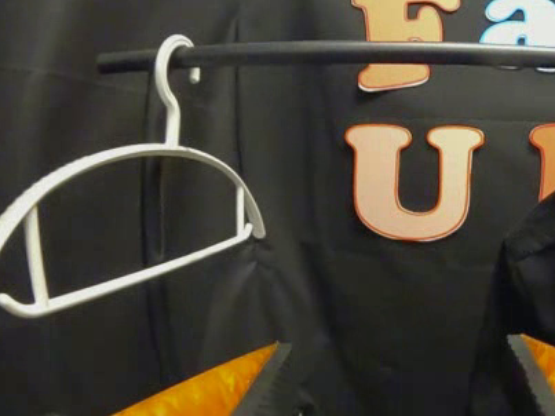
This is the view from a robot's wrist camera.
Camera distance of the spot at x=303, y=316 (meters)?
1.128 m
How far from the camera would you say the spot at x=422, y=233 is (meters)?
0.977 m
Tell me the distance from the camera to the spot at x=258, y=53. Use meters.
0.291 m
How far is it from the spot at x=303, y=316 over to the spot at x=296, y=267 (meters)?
0.149 m
